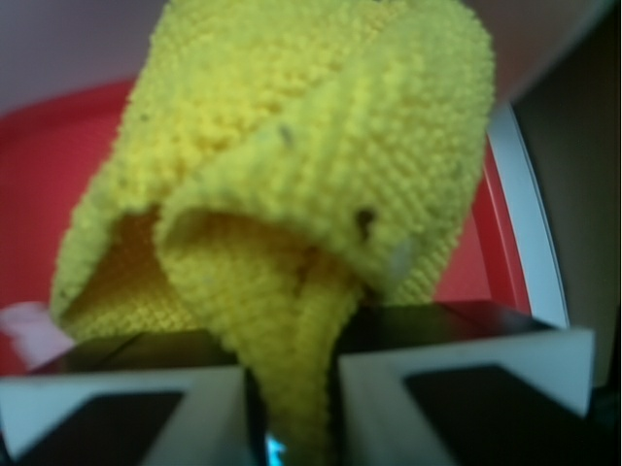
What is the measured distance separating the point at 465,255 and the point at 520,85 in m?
0.114

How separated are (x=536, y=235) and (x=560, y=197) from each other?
32 mm

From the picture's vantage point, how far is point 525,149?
9.05 inches

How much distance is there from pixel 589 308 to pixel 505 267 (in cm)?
6.2

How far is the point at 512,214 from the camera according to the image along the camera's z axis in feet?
0.745

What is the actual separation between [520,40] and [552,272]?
0.160 metres

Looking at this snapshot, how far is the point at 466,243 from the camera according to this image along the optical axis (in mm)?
222

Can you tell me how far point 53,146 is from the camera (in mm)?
241

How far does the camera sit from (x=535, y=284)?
0.221 meters

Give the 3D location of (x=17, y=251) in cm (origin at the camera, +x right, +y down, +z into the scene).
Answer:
(-21.4, 1.1, 23.0)

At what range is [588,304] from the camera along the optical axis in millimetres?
194

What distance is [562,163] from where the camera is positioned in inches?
7.85

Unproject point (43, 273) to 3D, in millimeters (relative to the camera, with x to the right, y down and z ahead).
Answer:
(-189, 27, 228)

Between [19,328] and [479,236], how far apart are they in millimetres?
332

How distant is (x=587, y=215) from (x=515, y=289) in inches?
2.56

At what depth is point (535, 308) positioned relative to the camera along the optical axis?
8.60 inches

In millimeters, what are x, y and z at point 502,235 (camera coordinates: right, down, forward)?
(140, -1, 210)

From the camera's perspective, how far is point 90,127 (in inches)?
9.53
